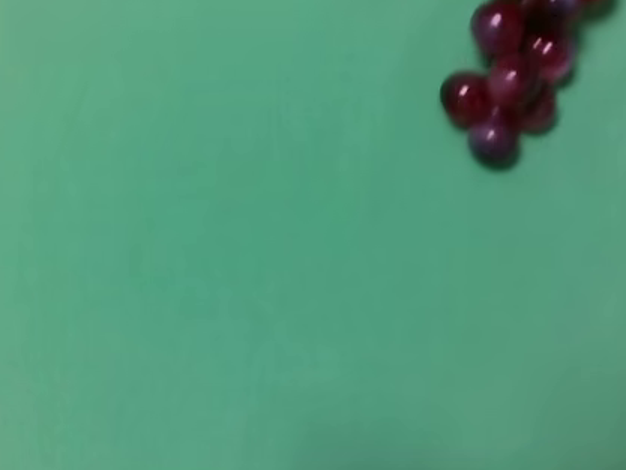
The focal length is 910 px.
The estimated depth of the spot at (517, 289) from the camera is 33.3 centimeters.
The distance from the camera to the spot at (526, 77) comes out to 31.0 centimeters.
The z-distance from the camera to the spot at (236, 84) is 34.0 centimeters.
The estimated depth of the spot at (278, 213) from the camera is 33.5 centimeters.
